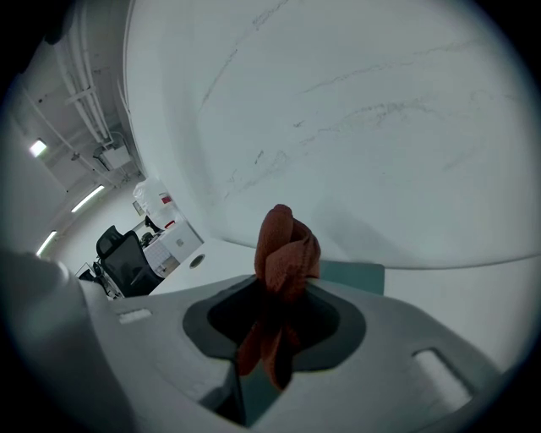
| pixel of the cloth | (286,248) |
